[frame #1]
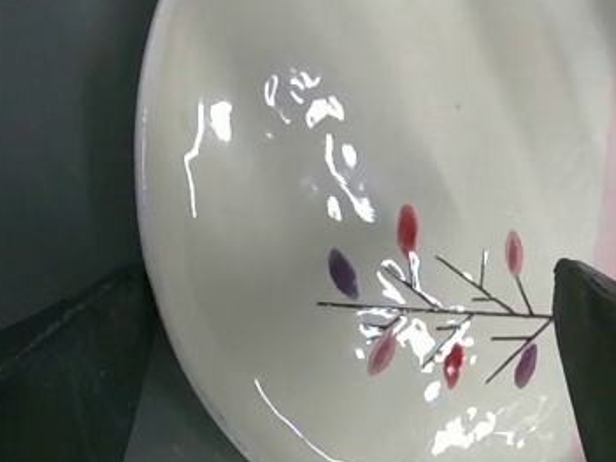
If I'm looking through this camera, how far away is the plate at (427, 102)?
16.7 cm
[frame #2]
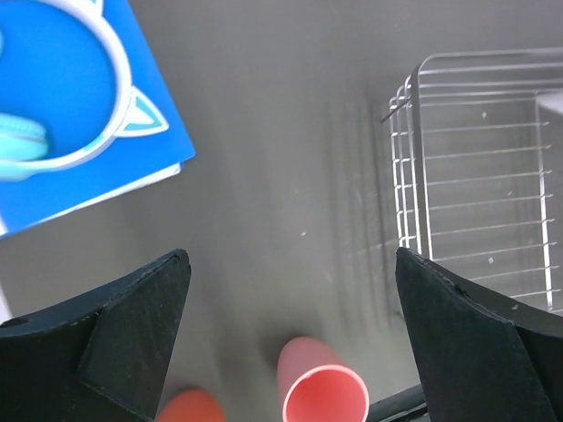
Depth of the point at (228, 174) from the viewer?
39.5 cm
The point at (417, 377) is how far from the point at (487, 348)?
41.9 cm
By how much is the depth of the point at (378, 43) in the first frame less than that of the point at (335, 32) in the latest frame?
25.1 cm
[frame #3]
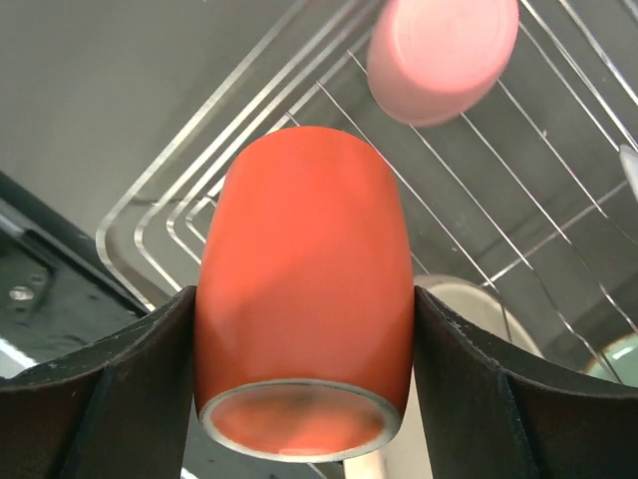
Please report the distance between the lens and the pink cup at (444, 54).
16.3 cm
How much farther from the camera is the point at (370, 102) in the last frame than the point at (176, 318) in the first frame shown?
15.1 cm
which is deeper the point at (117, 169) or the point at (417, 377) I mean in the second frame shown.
the point at (417, 377)
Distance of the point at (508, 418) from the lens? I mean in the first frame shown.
18.7 cm
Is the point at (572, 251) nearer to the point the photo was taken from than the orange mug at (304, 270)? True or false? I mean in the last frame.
false
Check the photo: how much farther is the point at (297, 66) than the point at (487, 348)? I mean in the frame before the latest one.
32.7 cm
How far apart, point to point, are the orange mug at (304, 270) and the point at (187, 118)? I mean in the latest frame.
25.7 cm
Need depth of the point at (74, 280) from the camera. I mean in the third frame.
37.0 cm
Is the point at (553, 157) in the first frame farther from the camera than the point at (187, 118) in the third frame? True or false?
false
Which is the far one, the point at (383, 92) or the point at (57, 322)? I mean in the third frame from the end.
the point at (383, 92)
